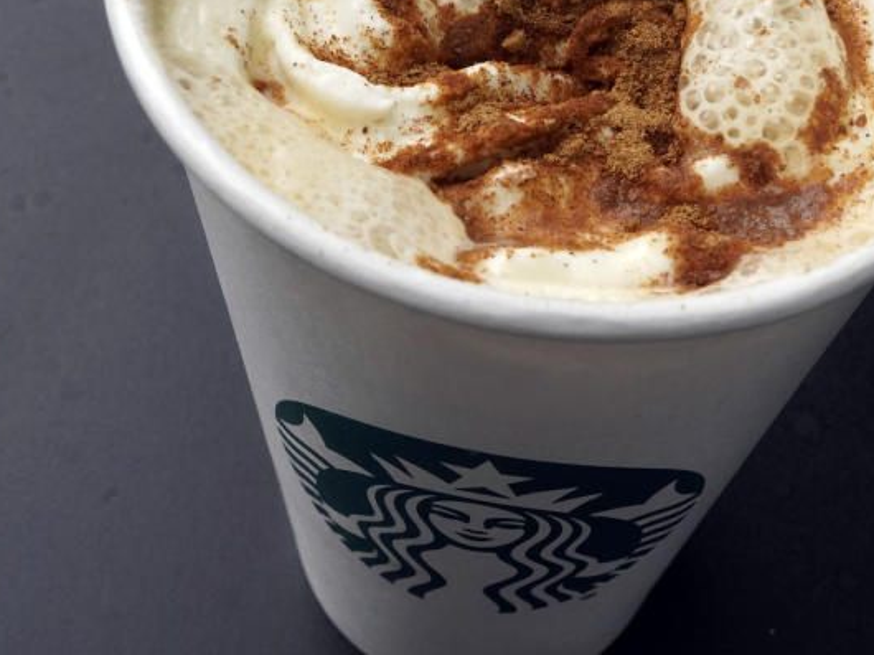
Which one is farther, camera-wise: the cup rim at [492, 299] or the coffee drink at [549, 2]? Format: JSON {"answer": "coffee drink"}
From where this photo was taken, how far away is the green siren logo at [479, 510] in cm? Format: JSON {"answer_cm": 22.5}
Give the 3D distance separating the coffee drink at [549, 2] and the green siren logo at [479, 510]. (in cm) Format: JSON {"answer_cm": 5.5}
